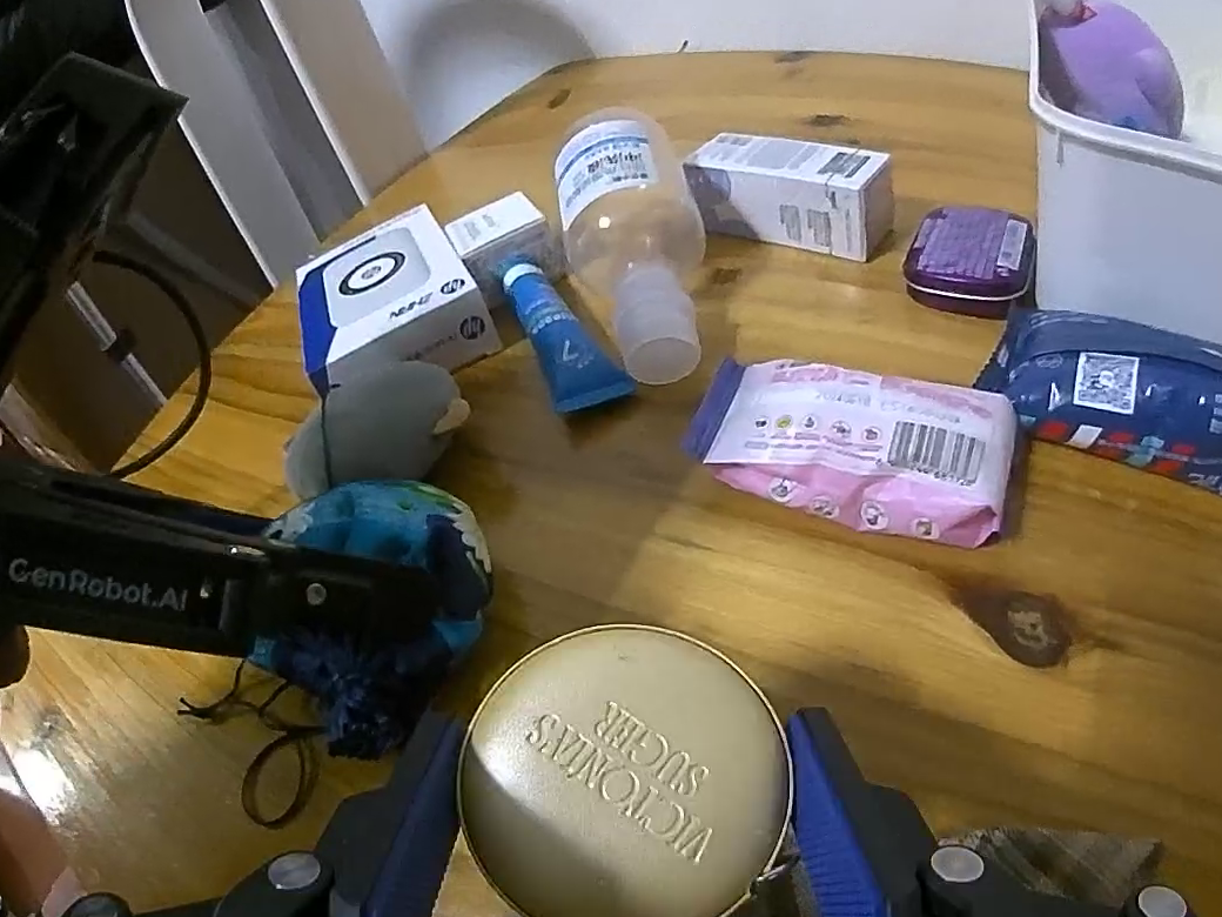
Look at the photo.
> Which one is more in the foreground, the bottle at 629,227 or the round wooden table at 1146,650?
the round wooden table
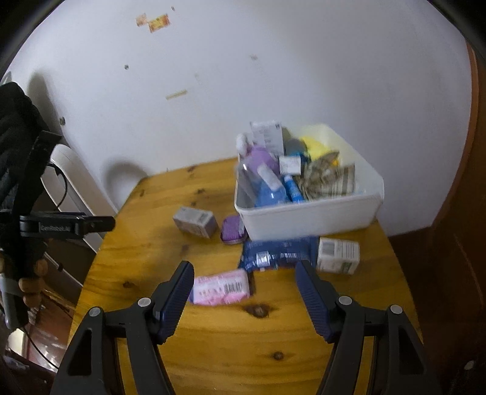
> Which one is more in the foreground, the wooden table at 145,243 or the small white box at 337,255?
the small white box
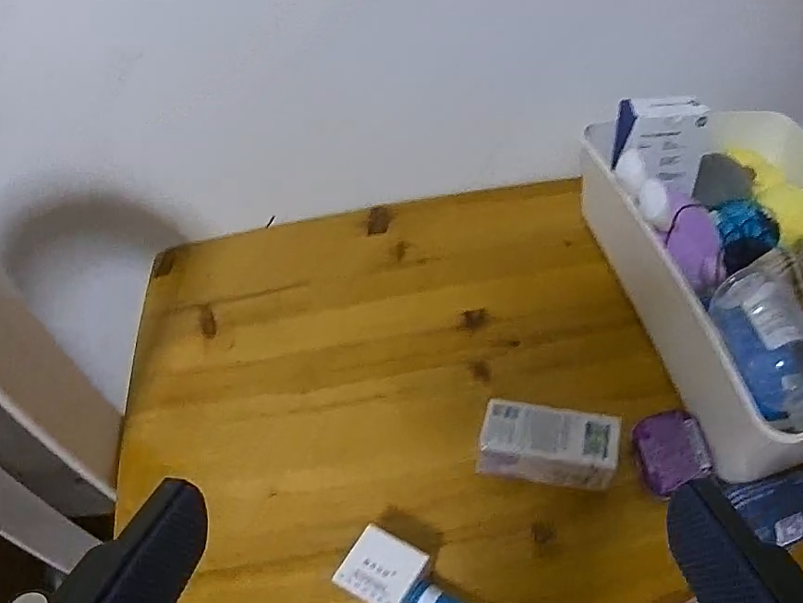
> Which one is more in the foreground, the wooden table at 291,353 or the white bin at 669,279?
the white bin
